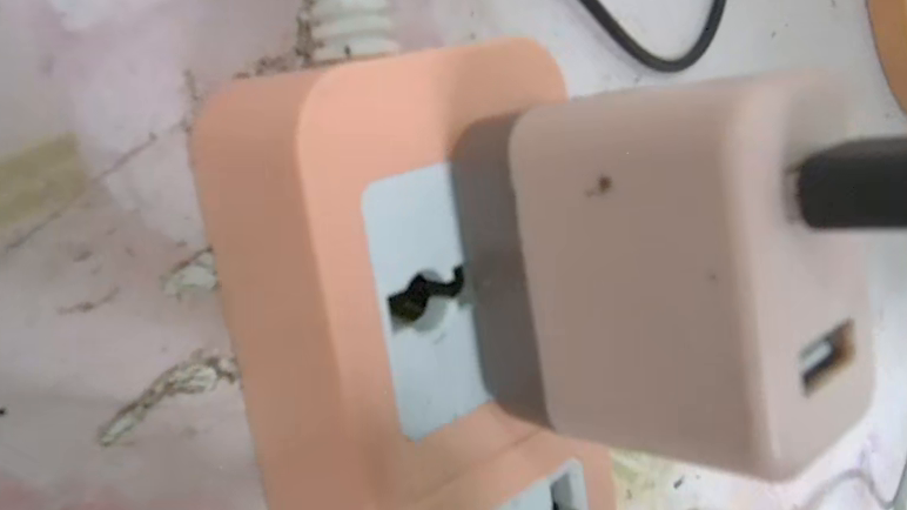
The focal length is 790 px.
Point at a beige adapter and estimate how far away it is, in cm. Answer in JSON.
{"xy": [673, 314], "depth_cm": 8.3}
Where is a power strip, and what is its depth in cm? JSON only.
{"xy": [438, 509], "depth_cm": 11.1}
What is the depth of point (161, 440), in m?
0.116
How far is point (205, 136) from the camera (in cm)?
10.8
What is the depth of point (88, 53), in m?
0.106
